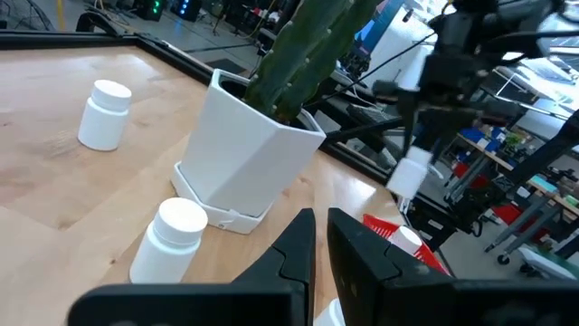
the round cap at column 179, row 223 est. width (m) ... 0.034
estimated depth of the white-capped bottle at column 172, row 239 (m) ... 0.204
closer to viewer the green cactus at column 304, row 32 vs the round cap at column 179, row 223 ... round cap
